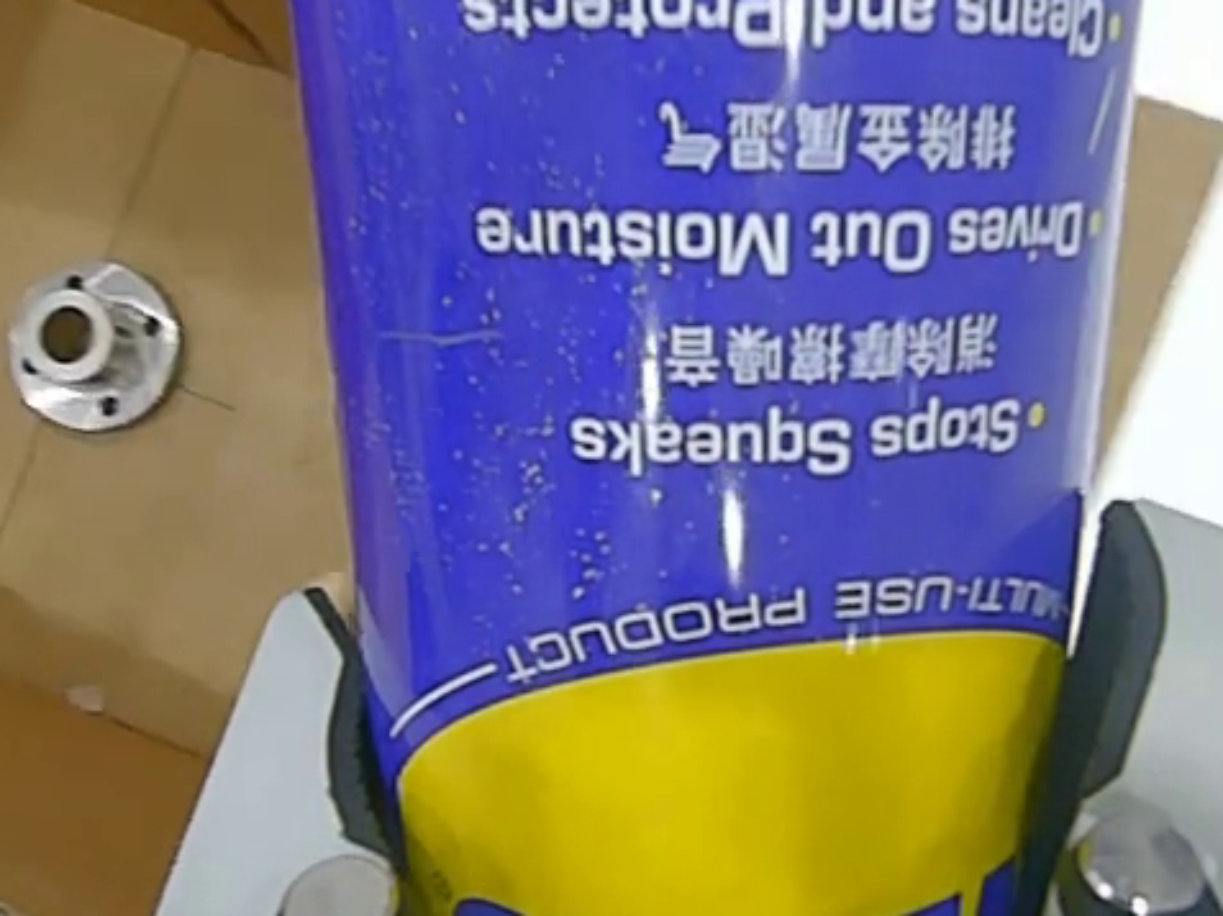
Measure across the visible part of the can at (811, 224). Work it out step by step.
True size ≈ 5.5 cm
Opposite edges: (319, 224), (1116, 224)
Size in the image = 1116 − 319 = 797 px
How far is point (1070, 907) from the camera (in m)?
0.08
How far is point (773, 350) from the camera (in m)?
0.08
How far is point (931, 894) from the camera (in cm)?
9.5
